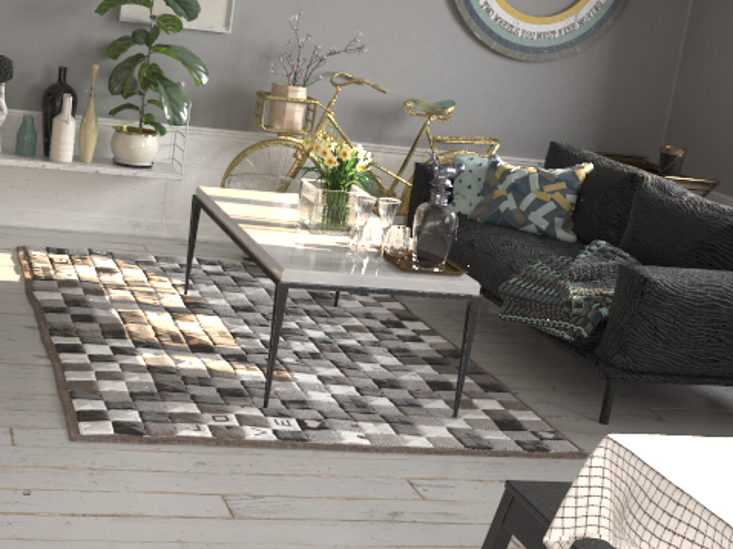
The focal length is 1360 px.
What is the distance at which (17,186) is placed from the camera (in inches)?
268

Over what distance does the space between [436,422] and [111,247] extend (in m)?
2.53

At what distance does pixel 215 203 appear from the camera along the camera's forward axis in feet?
17.9

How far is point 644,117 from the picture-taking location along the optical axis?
7829 mm

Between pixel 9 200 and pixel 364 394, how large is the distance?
2733 millimetres

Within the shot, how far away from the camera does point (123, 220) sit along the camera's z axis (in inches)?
276

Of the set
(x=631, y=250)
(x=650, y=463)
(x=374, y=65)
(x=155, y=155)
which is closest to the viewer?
(x=650, y=463)

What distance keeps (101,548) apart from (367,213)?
5.75ft

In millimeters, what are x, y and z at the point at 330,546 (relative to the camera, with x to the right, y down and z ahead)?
(-98, 727, 3632)

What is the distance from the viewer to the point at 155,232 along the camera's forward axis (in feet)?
23.2

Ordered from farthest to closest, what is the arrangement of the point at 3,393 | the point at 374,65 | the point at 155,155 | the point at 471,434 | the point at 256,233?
the point at 374,65, the point at 155,155, the point at 256,233, the point at 471,434, the point at 3,393

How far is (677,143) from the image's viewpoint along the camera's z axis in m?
7.77

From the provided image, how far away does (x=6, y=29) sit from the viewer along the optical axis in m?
6.59

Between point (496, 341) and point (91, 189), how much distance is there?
2300mm

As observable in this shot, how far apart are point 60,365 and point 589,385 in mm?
2143

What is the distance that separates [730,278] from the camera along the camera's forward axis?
16.7 feet

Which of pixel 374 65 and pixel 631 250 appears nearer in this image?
pixel 631 250

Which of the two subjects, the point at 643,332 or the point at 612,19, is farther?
the point at 612,19

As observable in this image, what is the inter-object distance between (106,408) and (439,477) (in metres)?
1.08

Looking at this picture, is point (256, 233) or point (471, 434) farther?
point (256, 233)

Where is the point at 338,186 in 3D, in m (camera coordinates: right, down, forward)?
(-0.11, -0.33, 5.16)

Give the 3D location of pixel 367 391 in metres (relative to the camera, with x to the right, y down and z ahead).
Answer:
(0.00, 0.43, 4.97)

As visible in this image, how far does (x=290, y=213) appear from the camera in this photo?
17.9 feet
